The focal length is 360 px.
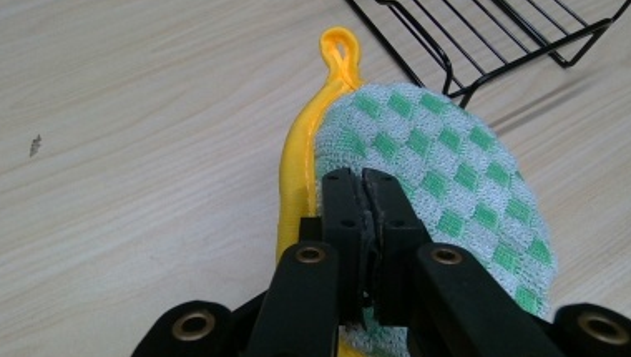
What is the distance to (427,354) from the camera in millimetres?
69

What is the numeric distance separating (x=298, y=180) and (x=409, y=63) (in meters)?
0.176

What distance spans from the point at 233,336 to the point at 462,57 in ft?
0.863

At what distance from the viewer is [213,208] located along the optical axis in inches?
8.53

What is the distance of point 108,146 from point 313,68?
147 mm

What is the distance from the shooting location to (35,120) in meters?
0.247

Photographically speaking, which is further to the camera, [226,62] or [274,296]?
[226,62]

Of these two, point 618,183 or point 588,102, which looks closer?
point 618,183

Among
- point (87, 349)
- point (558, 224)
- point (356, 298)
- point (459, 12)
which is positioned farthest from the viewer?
point (459, 12)

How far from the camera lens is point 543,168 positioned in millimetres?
223

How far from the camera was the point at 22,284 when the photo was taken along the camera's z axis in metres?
0.201

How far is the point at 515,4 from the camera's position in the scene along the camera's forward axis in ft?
0.934

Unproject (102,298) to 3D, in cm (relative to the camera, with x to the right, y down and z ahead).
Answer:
(-11.5, 6.5, 19.6)

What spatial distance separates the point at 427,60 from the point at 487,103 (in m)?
0.053

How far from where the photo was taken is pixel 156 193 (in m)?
0.222

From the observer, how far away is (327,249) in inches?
2.90

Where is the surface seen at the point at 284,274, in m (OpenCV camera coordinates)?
(-0.006, 0.018, 0.066)
